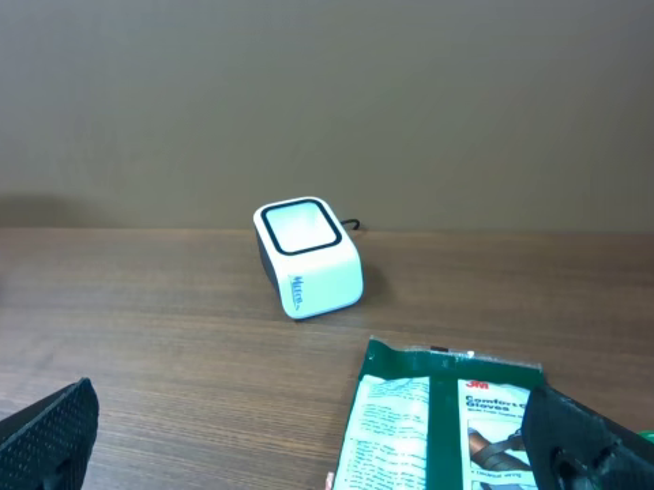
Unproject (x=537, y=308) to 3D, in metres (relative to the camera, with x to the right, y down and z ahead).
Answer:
(0.207, 0.062, 0.441)

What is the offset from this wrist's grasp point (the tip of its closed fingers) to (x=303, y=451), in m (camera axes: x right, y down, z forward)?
(-0.013, 0.109, 0.212)

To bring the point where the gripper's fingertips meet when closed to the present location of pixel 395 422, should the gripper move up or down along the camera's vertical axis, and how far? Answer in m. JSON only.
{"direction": "down", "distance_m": 0.081}

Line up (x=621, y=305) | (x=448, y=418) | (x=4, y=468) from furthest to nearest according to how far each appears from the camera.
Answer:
(x=621, y=305), (x=448, y=418), (x=4, y=468)

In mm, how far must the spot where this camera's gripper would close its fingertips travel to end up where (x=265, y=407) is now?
272

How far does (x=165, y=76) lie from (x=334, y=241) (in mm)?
350

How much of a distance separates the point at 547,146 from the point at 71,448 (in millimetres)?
583

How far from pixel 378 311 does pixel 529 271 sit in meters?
0.19

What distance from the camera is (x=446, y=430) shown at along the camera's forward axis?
280mm

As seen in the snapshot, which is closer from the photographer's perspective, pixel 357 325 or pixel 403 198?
pixel 357 325

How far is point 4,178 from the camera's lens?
73.1 cm

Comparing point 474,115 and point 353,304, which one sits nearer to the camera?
point 353,304

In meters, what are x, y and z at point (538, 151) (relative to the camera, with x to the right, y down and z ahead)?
(0.260, -0.115, 0.550)

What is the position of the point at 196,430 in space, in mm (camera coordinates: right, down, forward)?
(-98, 140, 329)

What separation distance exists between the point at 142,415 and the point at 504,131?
0.50 meters

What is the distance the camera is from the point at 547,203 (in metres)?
0.58

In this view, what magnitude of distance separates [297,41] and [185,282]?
32.8cm

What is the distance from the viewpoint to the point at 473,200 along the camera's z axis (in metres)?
0.59

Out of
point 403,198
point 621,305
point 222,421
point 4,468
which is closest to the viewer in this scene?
point 4,468

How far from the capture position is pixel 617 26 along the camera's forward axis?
1.565 ft

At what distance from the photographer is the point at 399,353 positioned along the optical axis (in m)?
0.37

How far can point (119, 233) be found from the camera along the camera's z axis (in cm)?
70.2

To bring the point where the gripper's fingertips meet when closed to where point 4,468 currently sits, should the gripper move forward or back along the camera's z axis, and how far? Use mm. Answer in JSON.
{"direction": "back", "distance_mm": 30}

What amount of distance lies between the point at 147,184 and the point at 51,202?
200 mm

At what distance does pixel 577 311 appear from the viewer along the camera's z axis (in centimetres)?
43.3

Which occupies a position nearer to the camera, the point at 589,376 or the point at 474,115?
the point at 589,376

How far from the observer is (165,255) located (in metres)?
0.61
